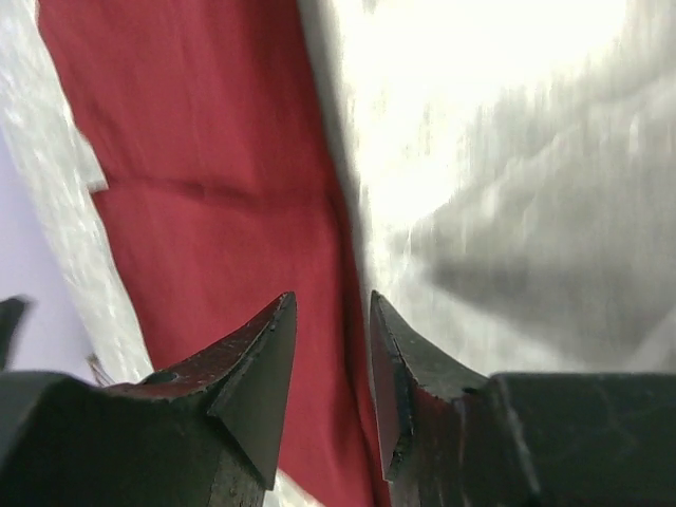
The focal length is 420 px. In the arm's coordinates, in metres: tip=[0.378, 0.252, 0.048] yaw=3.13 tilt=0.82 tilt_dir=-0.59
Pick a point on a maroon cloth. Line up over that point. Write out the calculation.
Maroon cloth: at (191, 94)
Going straight down, the gripper lands at: (385, 270)
Gap right in the picture ~ -0.103 m
Gap up in the picture ~ 0.063 m
Picture right, in the arm's axes = (cos(yaw), sin(yaw)) = (cos(3.13), sin(3.13)) = (-1.000, 0.012)
Picture up, in the arm's axes = (-sin(yaw), cos(yaw)) = (-0.012, -1.000)
Move = gap right * picture right + gap up * picture up = -0.103 * (-1.000, 0.012) + 0.063 * (-0.012, -1.000) = (0.102, -0.064) m
Goal = tip + move = (0.378, 0.252) + (0.102, -0.064) = (0.480, 0.188) m
Length of the move = sqrt(0.102**2 + (-0.064)**2) = 0.120 m
Lined up to begin with (within 0.02 m)? 0.120 >= 0.02, so no
